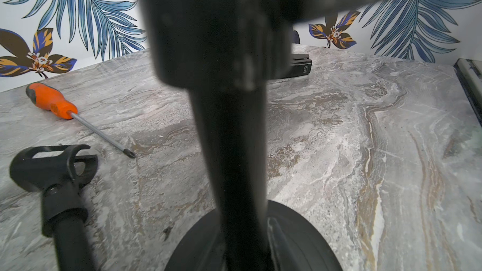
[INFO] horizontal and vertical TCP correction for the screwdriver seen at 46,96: Left by 0.292 m; up by 0.008 m
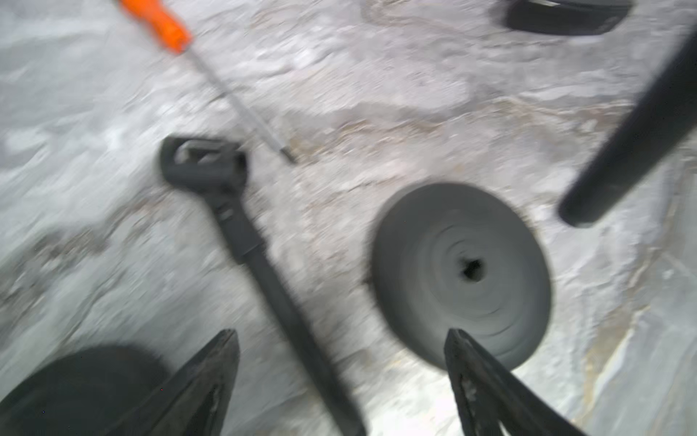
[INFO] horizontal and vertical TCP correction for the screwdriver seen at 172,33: Left by 0.143 m; up by 0.116 m
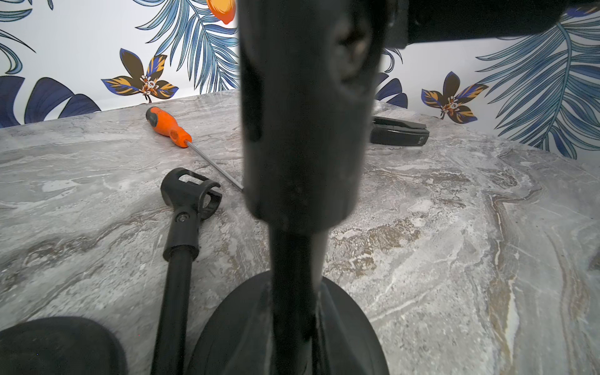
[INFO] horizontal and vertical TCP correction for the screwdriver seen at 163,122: Left by 0.196 m; up by 0.014 m
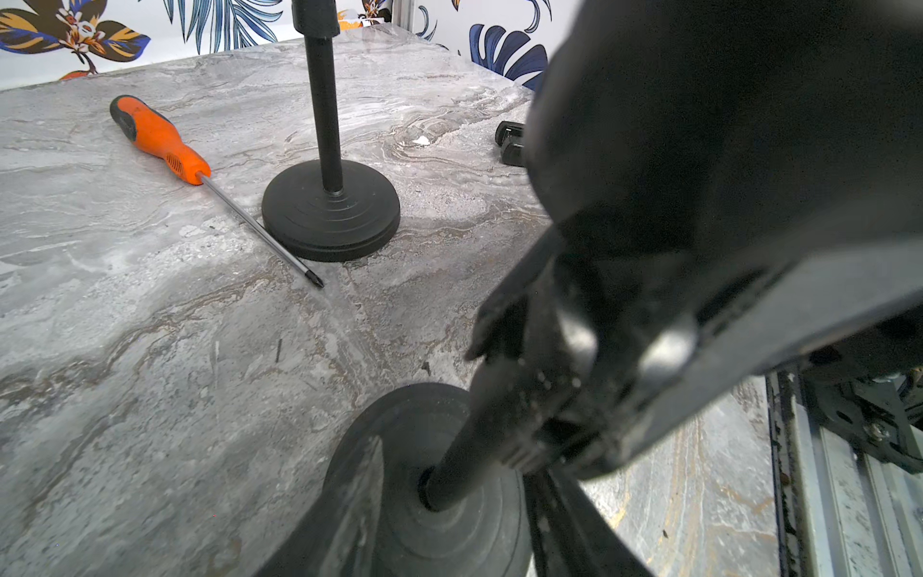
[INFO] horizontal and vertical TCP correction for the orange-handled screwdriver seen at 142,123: Left by 0.257 m; up by 0.071 m
